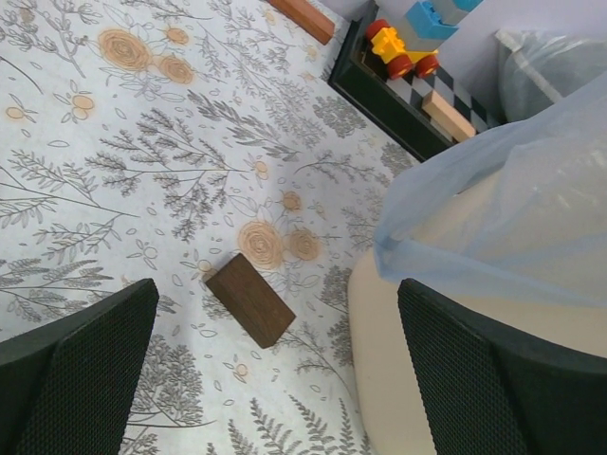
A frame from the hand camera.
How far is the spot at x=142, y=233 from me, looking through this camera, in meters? 0.255 meters
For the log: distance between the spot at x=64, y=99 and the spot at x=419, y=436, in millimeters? 314 millimeters
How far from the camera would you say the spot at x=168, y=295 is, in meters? 0.249 meters
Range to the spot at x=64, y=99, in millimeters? 260 millimeters
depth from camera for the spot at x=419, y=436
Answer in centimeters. 25.4 centimeters
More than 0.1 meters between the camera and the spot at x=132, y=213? Yep
